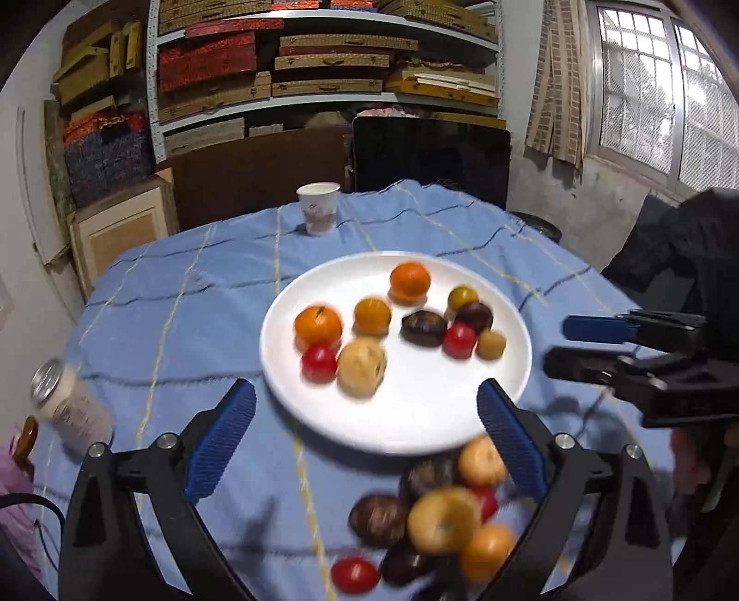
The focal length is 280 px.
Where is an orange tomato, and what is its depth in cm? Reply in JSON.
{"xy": [317, 324], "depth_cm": 24.7}
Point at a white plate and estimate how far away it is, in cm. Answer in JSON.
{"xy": [421, 409], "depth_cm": 21.8}
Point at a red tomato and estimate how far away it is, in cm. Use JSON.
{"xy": [460, 339], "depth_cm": 25.2}
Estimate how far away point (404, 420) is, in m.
0.210
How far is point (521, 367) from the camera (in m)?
0.221
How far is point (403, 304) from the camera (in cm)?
32.5
